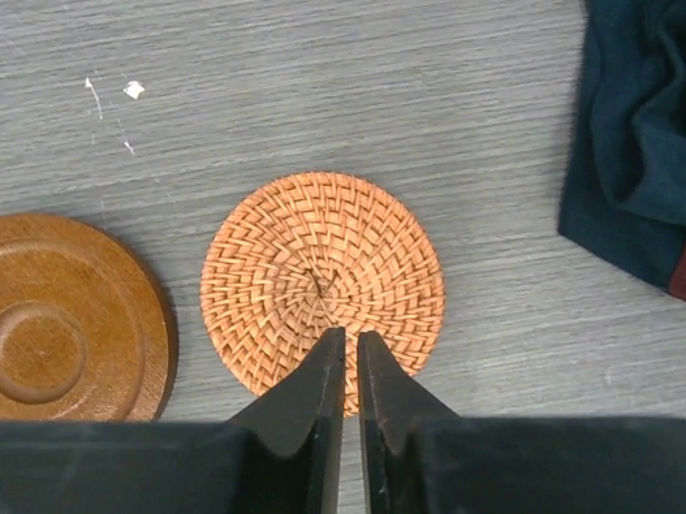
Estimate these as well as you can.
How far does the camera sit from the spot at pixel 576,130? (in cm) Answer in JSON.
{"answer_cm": 21.2}
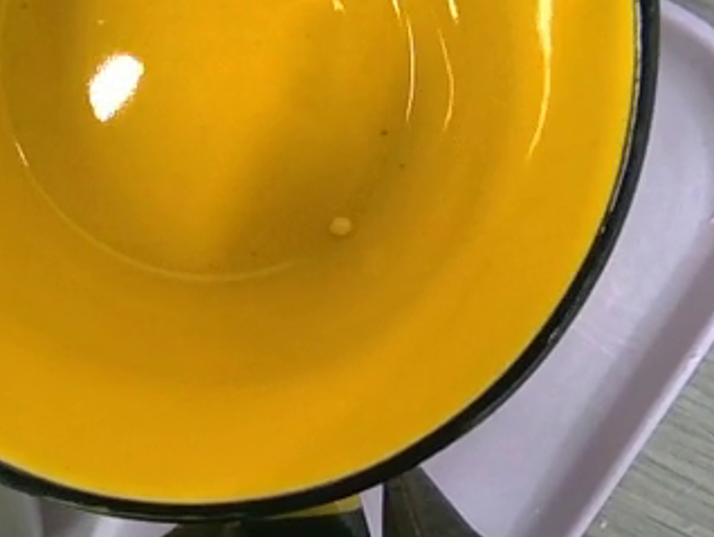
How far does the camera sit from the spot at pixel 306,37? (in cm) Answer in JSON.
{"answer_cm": 13.0}
